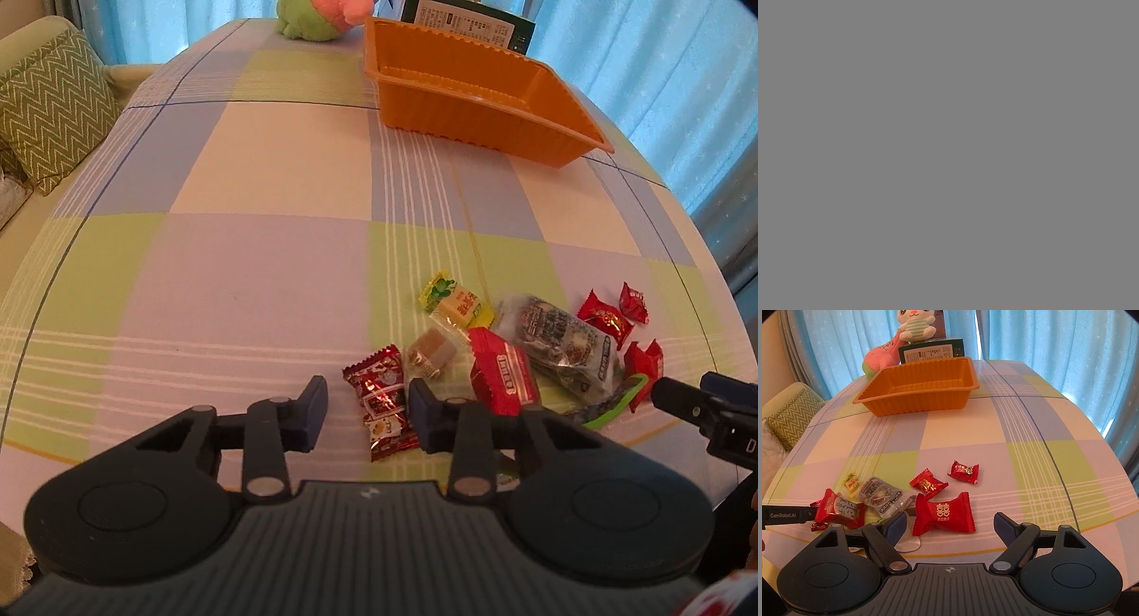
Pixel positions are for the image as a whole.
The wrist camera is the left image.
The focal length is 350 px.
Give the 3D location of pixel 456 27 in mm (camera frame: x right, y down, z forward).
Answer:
(124, -389, 385)

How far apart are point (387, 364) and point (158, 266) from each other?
0.501 feet

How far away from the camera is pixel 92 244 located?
0.191 m

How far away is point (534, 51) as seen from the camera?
647mm

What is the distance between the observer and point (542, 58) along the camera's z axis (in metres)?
0.652

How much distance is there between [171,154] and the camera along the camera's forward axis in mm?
251

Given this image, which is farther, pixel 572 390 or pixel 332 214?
pixel 332 214

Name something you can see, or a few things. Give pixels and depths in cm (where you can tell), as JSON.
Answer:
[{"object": "red foil snack", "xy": [383, 407], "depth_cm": 15.7}, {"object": "yellow-green candy", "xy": [452, 303], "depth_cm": 20.0}, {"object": "zigzag cushion", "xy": [51, 109]}, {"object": "red packet", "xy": [505, 374], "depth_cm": 14.6}]

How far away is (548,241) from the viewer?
0.267m

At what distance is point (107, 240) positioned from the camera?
0.195m

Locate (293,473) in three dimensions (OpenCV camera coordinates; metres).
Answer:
(-0.035, 0.081, 0.147)

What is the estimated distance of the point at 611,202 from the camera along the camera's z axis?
0.334m

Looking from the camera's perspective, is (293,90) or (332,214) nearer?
(332,214)

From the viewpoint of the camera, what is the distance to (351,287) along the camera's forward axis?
0.209 meters

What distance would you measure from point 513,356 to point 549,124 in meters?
0.242

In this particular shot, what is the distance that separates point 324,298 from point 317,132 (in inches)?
6.96

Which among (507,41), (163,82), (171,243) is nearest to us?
(171,243)

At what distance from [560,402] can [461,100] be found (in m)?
0.249
